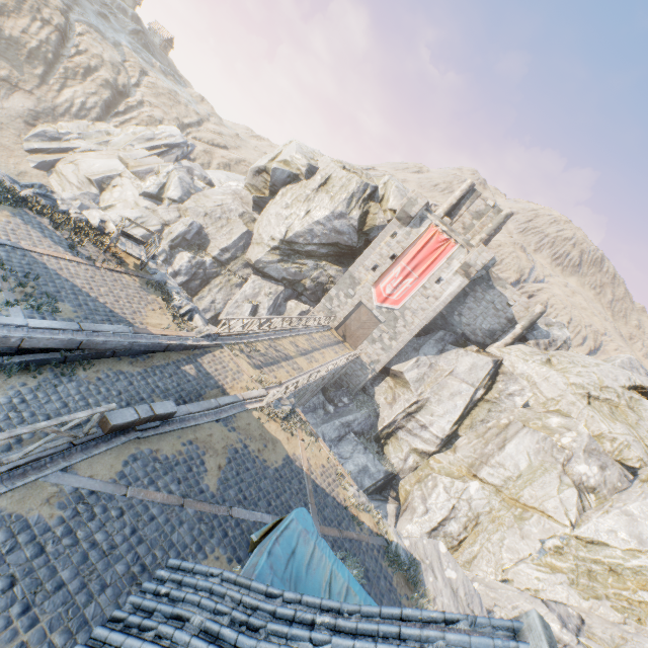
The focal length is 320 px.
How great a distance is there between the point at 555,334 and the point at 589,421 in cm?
964

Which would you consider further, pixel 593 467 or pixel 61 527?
pixel 593 467

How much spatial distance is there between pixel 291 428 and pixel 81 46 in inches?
2462

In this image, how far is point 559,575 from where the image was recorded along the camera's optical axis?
16.3 m

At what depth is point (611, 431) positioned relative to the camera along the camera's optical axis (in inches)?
882

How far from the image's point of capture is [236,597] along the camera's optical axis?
3352 millimetres

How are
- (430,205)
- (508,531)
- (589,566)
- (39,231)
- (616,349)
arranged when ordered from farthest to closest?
(430,205) > (616,349) > (508,531) > (589,566) > (39,231)

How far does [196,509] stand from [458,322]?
29.0 metres

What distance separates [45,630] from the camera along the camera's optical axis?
5.23 meters

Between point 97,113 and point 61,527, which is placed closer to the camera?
point 61,527

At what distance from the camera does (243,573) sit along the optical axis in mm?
5246

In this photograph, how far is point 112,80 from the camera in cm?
4694

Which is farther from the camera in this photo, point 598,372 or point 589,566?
point 598,372

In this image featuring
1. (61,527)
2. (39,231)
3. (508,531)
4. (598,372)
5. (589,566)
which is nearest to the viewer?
(61,527)

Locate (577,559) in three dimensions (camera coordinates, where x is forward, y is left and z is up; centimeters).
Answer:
(1673, -1310, -1216)

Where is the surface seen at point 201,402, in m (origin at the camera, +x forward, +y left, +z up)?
(11.51, 4.33, -2.79)

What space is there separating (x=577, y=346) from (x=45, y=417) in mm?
65928

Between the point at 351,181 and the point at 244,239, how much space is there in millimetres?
13105

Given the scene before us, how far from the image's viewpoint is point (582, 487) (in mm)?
19422

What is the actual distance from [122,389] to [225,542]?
19.7ft

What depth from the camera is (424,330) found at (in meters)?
32.8

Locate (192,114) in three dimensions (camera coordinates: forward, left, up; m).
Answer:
(61.22, 24.77, 39.51)

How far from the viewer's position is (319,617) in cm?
306
